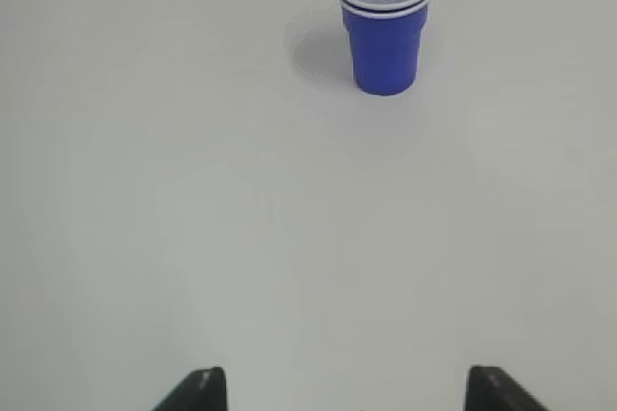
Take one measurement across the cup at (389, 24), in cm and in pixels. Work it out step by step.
True size: about 5.7 cm
Opposite edges: (344, 24), (424, 24)
Apparent size = 424 - 344 = 80 px
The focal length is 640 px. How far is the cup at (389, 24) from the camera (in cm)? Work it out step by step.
Distance = focal length * true size / apparent size = 640 * 5.7 / 80 = 45.6 cm
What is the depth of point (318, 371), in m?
0.374
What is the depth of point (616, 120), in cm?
47.2
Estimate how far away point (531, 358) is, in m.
0.369
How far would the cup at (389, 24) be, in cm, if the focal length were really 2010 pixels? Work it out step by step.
Distance = focal length * true size / apparent size = 2010 * 5.7 / 80 = 143.2 cm
